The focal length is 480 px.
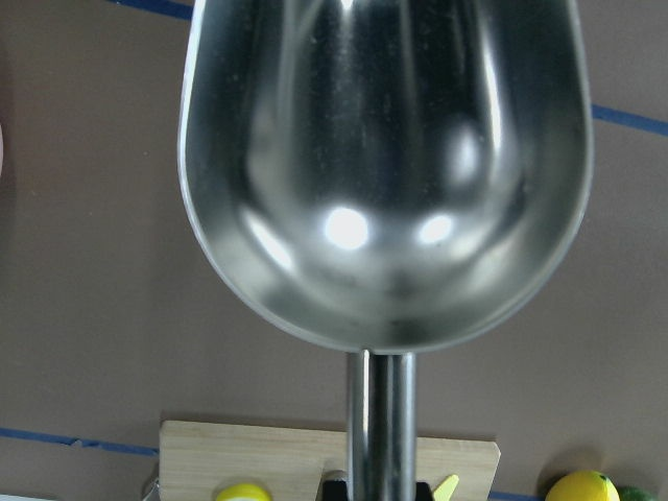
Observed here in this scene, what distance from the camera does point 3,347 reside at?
1.394 ft

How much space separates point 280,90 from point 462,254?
0.068 m

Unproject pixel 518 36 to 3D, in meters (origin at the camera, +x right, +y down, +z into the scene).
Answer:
(0.053, -0.062, 0.140)

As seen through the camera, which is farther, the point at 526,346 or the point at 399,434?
the point at 526,346

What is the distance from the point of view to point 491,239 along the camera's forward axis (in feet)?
0.440

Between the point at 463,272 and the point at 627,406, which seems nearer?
the point at 463,272

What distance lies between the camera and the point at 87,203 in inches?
15.08

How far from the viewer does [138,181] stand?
0.379m

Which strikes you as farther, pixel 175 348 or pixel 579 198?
pixel 175 348

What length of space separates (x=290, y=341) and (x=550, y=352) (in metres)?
0.245

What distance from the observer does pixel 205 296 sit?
0.418 meters

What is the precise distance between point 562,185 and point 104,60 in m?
0.334

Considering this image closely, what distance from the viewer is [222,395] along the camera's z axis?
454 millimetres

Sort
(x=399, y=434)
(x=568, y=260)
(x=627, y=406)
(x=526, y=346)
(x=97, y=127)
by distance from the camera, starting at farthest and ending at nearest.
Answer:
(x=627, y=406) > (x=526, y=346) > (x=568, y=260) > (x=97, y=127) > (x=399, y=434)

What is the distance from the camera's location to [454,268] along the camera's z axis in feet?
0.430

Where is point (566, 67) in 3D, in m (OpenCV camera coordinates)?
(0.067, -0.053, 0.139)

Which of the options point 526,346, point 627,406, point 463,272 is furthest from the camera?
point 627,406

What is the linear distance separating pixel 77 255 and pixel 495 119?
1.211 feet

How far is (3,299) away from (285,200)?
388 millimetres

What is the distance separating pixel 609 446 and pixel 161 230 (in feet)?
1.620

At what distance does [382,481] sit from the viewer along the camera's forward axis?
109mm

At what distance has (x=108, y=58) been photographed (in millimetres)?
347

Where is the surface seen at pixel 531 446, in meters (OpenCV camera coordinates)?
(0.202, 0.203, 0.496)
